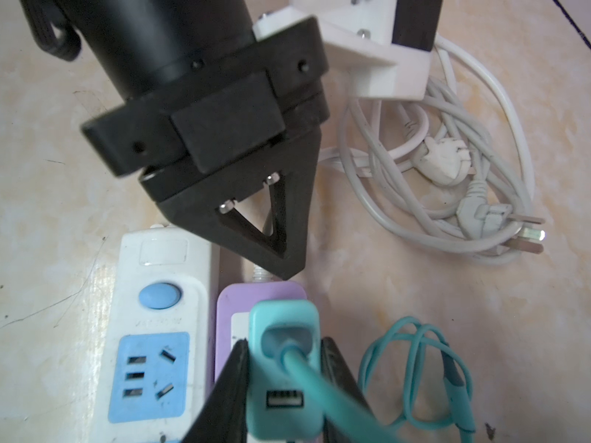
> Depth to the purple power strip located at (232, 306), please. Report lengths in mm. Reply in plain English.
The purple power strip located at (232, 306) lies at roughly 134 mm from the camera.
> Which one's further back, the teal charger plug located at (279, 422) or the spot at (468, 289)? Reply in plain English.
Comparing the teal charger plug located at (279, 422) with the spot at (468, 289), the object at greater depth is the spot at (468, 289).
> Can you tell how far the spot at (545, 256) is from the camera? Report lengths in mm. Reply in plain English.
The image puts the spot at (545, 256) at a depth of 205 mm.
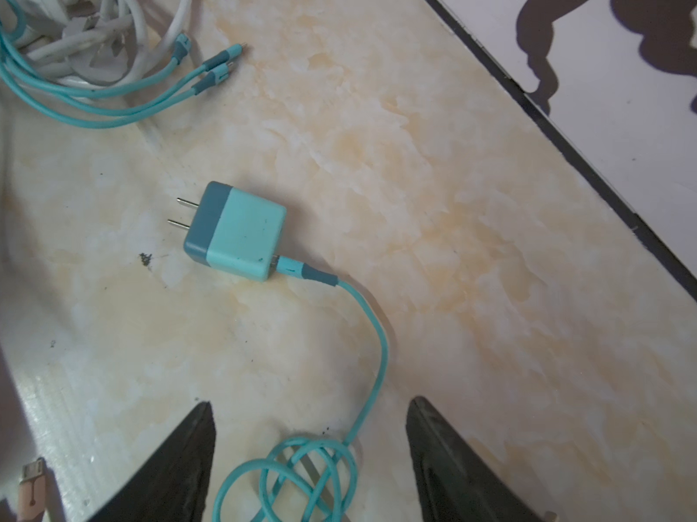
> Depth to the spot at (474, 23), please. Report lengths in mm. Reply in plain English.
The spot at (474, 23) lies at roughly 278 mm from the camera.
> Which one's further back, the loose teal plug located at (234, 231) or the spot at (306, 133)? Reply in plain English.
Comparing the loose teal plug located at (234, 231) with the spot at (306, 133), the object at greater depth is the spot at (306, 133).
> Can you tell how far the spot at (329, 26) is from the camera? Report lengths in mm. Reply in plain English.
The image puts the spot at (329, 26) at a depth of 227 mm.
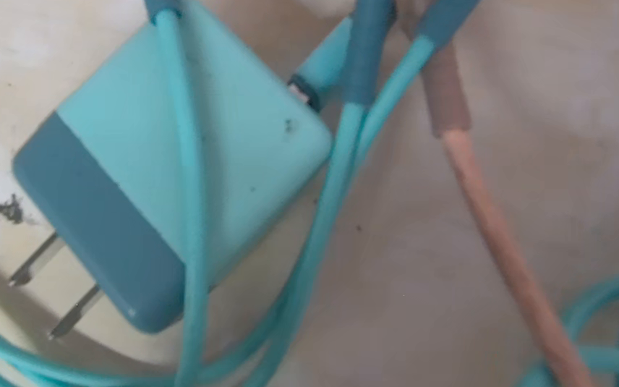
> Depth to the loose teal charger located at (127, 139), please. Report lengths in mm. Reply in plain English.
The loose teal charger located at (127, 139) lies at roughly 80 mm from the camera.
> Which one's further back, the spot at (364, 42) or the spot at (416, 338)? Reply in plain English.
Comparing the spot at (364, 42) with the spot at (416, 338), the object at greater depth is the spot at (416, 338).
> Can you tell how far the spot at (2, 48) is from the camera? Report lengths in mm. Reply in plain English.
The image puts the spot at (2, 48) at a depth of 110 mm.
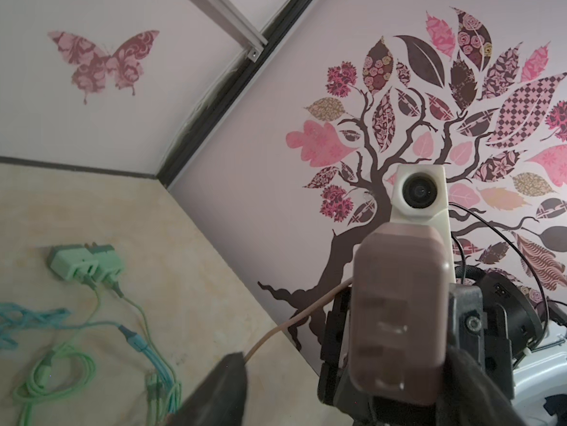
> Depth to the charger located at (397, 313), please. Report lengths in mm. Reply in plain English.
The charger located at (397, 313) lies at roughly 89 mm from the camera.
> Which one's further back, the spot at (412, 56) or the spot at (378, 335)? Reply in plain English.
Comparing the spot at (412, 56) with the spot at (378, 335), the object at greater depth is the spot at (412, 56).
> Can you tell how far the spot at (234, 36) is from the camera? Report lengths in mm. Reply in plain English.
The image puts the spot at (234, 36) at a depth of 785 mm.
